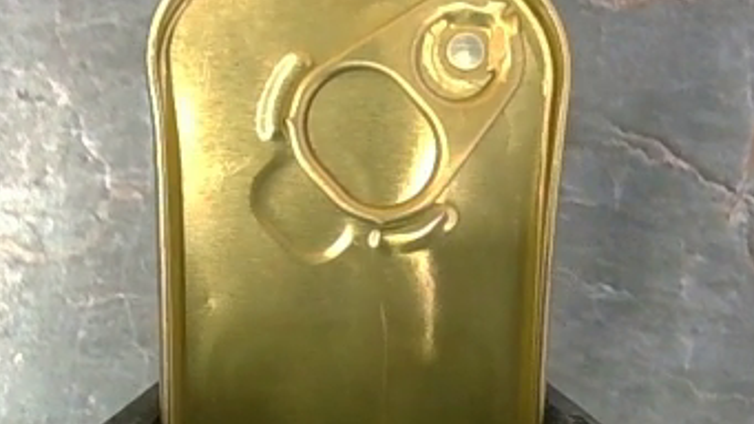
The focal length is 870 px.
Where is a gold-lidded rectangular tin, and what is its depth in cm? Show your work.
Position in the image: (359, 89)
Opposite edges: (162, 301), (547, 301)
Apparent size = 547 - 162 = 385 px
Real size ≈ 5.3 cm
Distance from the camera = focal length · real size / apparent size = 870 · 5.3 / 385 = 12.0 cm
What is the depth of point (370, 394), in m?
0.119
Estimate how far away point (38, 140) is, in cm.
15.9
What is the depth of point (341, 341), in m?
0.118
